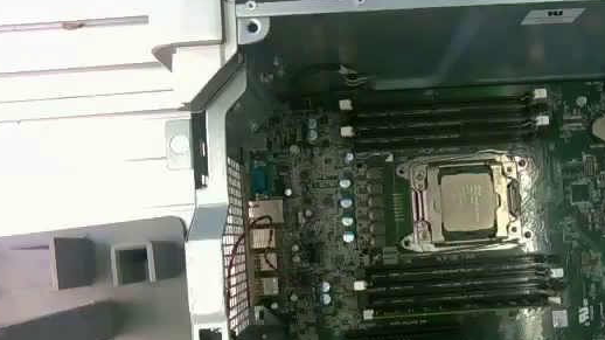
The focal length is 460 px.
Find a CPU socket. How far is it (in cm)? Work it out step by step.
Pixel: (467, 194)
Opposite edges: (412, 204), (519, 198)
Span in the image = sqrt((519 - 412)^2 + (204 - 198)^2) = 107 px
Real span ≈ 8.3 cm
Depth = focal length * real span / span in the image = 460 * 8.3 / 107 = 35.7 cm
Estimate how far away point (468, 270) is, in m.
0.356
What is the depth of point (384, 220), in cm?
35.5
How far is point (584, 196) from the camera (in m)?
0.361
